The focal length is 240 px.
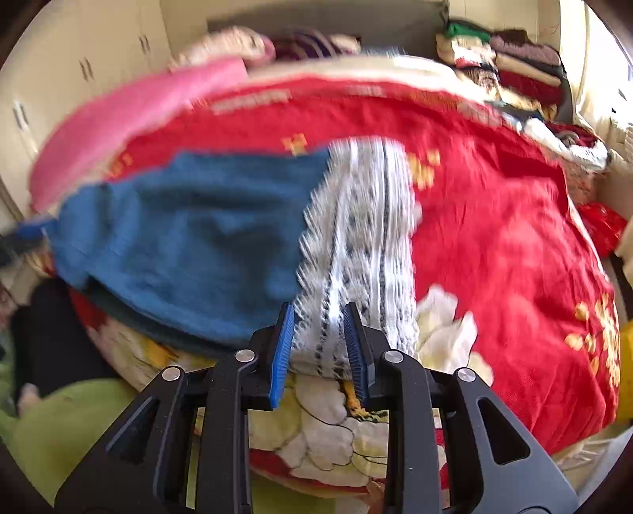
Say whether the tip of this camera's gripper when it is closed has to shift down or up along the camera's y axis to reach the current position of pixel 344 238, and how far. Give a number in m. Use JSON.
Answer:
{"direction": "up", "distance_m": 0.046}

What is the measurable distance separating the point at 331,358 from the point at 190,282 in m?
0.120

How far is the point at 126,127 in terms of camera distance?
1.831ft

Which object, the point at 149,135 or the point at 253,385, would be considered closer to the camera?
the point at 253,385

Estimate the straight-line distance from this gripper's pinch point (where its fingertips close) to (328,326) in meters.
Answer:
0.007

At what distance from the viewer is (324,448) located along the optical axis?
10.4 cm

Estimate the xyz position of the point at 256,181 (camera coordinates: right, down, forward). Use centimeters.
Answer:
(-6.0, -7.1, 23.0)

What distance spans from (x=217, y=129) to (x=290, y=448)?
0.465 metres

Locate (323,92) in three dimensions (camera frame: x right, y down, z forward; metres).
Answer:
(0.016, -0.357, 0.460)

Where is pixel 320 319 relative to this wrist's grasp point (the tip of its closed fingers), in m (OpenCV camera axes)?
(0.001, 0.001, 0.005)

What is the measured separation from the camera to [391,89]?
461mm

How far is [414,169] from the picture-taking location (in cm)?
22.8

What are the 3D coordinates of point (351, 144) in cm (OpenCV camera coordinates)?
(3.4, -10.5, 21.9)

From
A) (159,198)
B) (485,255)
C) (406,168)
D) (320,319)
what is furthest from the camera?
(159,198)

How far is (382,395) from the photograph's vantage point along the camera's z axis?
0.206ft

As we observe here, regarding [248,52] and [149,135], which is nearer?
[149,135]

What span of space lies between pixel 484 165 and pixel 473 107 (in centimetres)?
22.0

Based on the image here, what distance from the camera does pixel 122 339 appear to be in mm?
160

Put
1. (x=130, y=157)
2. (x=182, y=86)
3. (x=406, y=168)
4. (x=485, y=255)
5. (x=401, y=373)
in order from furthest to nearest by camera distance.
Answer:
(x=182, y=86) → (x=130, y=157) → (x=406, y=168) → (x=485, y=255) → (x=401, y=373)

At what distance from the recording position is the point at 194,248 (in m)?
0.188

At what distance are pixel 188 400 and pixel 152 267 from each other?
0.533 feet

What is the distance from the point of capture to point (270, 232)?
7.30 inches

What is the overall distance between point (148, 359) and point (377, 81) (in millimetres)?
730

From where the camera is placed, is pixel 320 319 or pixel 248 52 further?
pixel 248 52

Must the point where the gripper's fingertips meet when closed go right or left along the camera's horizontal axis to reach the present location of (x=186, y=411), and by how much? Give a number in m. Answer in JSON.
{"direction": "left", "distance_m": 0.042}

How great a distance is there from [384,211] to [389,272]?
4.7 centimetres

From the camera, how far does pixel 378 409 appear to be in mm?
64
